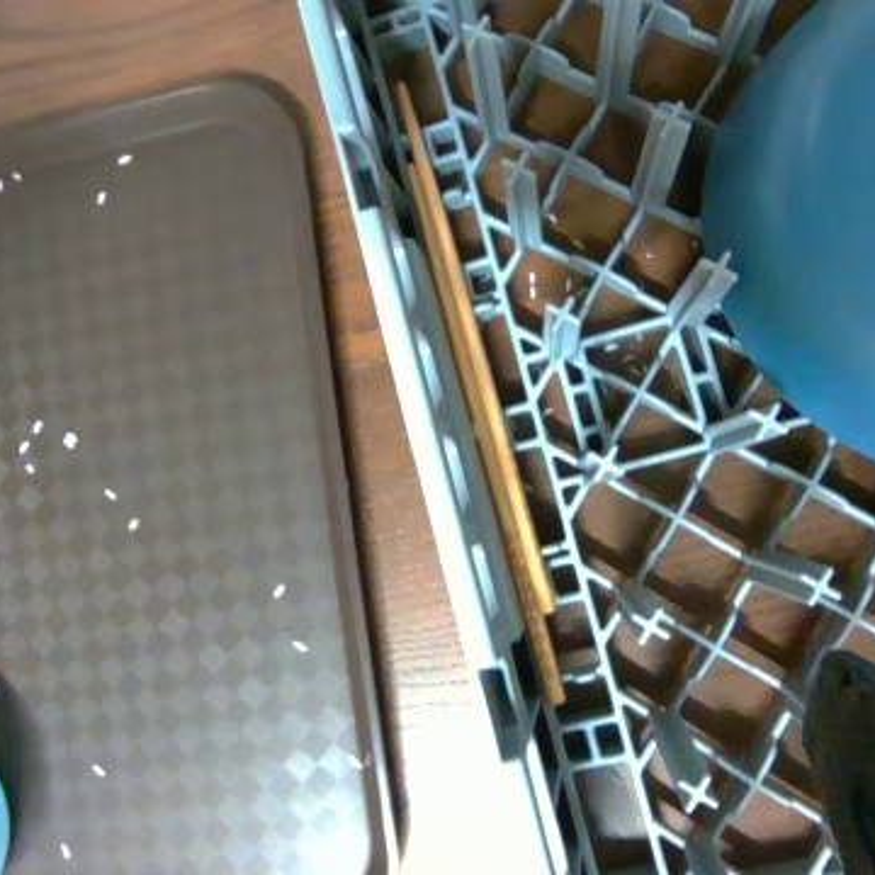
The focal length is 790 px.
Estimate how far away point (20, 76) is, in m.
0.420
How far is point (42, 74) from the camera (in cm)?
41.7
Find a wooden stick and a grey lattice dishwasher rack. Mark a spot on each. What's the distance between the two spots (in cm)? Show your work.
Wooden stick: at (501, 475), depth: about 32.8 cm
Grey lattice dishwasher rack: at (625, 365), depth: about 33.9 cm
Difference across the image: about 7.2 cm
Depth difference = 33.9 - 32.8 = 1.1 cm
Total distance = sqrt(difference across the image^2 + depth difference^2) = sqrt(7.2^2 + 1.1^2) = 7.3 cm
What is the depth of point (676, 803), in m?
0.324
